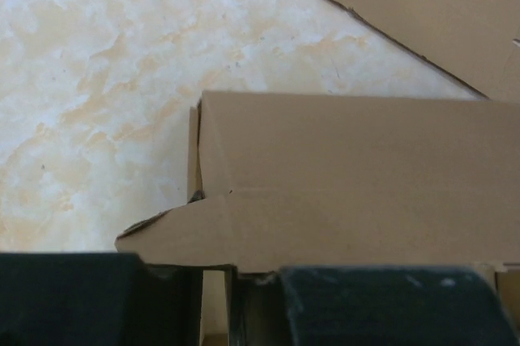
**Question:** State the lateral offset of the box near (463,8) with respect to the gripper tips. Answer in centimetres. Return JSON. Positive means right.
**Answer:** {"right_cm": 19.3}

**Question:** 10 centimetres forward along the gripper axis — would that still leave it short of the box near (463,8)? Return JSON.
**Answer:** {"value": true}

